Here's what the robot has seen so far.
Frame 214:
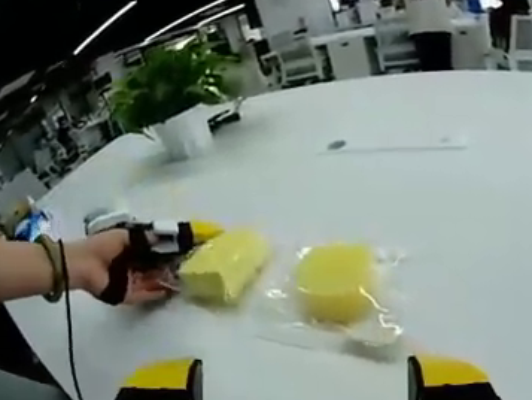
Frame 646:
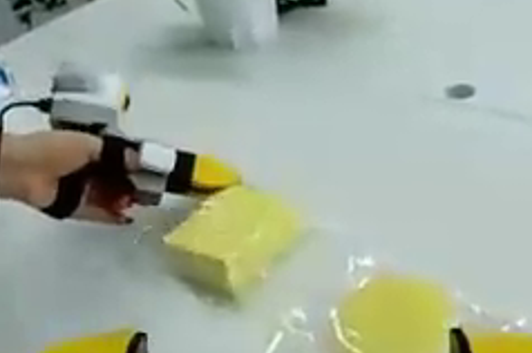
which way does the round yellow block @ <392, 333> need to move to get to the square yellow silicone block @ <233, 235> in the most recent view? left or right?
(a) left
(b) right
(a)

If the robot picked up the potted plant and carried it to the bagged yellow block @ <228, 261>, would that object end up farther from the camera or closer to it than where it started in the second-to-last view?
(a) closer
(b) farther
(a)

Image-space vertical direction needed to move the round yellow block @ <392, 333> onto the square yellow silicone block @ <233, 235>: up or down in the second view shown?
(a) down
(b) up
(b)

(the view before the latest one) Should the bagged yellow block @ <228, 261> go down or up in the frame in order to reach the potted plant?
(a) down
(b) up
(b)

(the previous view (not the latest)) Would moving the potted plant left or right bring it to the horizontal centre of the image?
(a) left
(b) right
(b)

